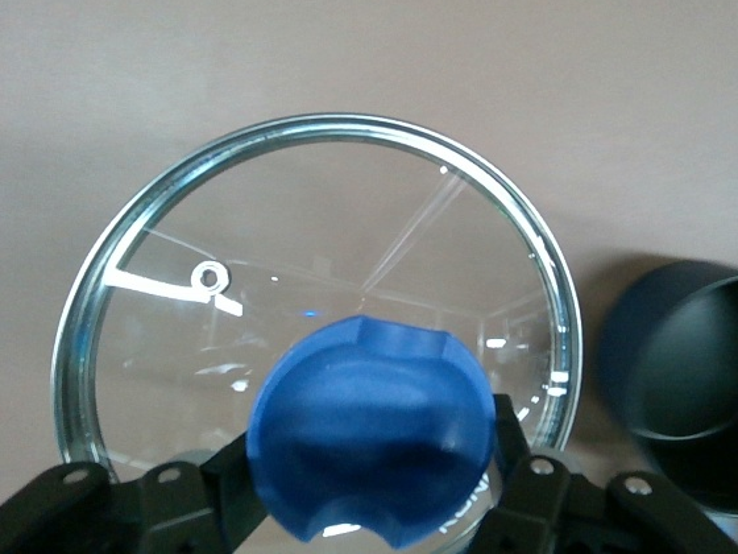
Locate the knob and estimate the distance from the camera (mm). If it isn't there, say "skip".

(x=372, y=434), 126mm

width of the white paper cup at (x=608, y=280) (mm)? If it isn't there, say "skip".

skip

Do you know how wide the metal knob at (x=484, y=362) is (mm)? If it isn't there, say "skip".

skip

